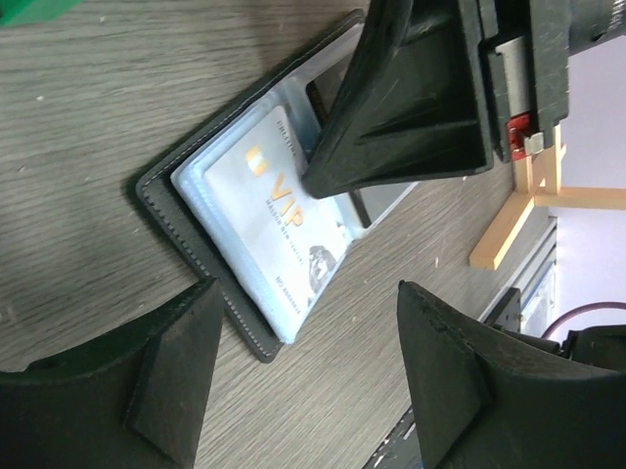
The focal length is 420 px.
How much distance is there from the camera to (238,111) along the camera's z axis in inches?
6.71

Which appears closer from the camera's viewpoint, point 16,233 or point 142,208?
point 16,233

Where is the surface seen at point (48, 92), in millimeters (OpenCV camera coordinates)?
(-77, -42, 123)

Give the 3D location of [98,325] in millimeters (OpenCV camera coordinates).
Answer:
(-72, 31, 141)

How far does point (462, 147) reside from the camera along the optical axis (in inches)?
6.68

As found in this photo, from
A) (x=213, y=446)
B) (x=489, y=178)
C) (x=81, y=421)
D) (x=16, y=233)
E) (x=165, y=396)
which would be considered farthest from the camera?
(x=489, y=178)

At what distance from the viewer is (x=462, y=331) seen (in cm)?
9.4

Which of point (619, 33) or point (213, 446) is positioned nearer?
point (619, 33)

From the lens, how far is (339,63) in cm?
19.9

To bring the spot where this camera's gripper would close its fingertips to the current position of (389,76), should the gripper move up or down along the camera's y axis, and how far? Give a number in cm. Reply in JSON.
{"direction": "up", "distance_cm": 7.4}

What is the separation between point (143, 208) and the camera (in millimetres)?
149

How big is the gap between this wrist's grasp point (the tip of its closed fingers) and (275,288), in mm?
40

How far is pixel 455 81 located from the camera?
0.490ft

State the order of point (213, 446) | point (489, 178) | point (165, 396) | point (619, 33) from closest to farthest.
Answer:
point (165, 396), point (619, 33), point (213, 446), point (489, 178)

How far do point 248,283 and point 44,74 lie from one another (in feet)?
0.328

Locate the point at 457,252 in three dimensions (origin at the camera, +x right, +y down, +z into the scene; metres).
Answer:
(0.124, 0.016, 0.361)

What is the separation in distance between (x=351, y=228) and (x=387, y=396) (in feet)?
0.461

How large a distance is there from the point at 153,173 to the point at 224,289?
5.4cm

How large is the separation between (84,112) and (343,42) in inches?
4.86

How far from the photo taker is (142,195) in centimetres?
14.5

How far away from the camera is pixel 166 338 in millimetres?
94

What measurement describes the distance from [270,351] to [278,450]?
5.8cm

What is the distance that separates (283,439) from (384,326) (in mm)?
102

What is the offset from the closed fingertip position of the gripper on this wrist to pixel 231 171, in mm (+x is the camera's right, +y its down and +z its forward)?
(-30, -43, 14)

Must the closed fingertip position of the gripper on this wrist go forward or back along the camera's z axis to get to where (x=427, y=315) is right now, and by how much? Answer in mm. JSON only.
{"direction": "back", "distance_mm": 40}

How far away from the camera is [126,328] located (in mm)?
97

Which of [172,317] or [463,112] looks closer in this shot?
[172,317]
